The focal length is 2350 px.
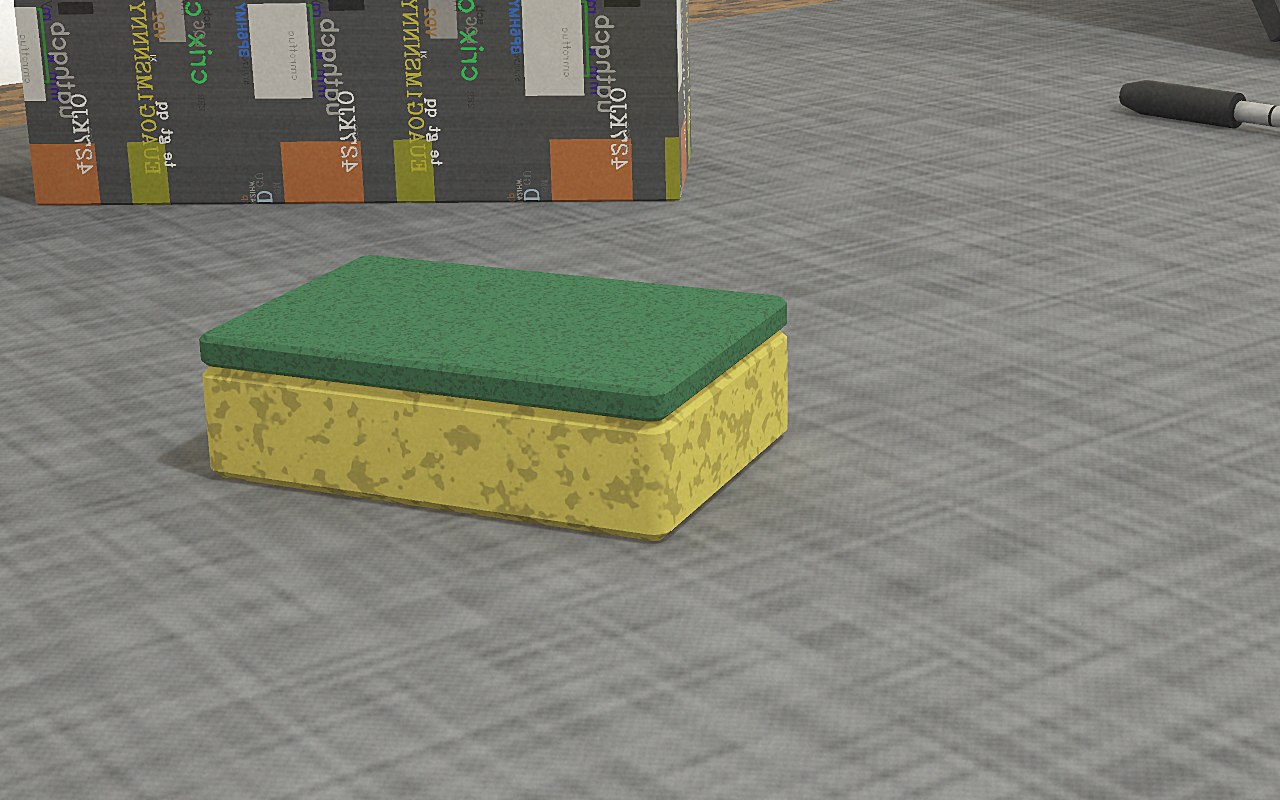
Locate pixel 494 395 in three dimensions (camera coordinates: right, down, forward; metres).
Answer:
(-0.026, -0.001, 0.417)

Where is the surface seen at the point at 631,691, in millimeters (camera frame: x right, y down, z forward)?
(-1, 44, 358)

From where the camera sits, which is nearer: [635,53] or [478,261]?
[478,261]

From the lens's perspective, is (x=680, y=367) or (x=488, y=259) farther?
(x=488, y=259)

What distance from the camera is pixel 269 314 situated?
453mm

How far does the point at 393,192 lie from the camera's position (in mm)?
653

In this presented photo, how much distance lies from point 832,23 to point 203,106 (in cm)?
33.3

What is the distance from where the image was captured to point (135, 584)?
0.403 meters

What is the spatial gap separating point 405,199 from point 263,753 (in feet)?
1.082

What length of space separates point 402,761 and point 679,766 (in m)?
0.040

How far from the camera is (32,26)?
0.646 m

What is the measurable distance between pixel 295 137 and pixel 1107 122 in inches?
9.98

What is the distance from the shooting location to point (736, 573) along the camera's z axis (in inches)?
15.76

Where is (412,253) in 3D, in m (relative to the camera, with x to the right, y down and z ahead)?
(-0.058, -0.038, 0.604)

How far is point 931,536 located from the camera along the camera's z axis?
41.4 cm

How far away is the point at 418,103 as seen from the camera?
2.114 ft

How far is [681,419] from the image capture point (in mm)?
413

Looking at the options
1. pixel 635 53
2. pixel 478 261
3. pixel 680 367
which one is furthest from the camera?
pixel 635 53

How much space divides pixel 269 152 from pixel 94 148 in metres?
0.049

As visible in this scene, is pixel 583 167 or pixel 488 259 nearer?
pixel 488 259

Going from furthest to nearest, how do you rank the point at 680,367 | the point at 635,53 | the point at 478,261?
the point at 635,53
the point at 478,261
the point at 680,367

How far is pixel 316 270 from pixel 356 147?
0.230 ft

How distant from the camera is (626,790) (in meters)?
0.328
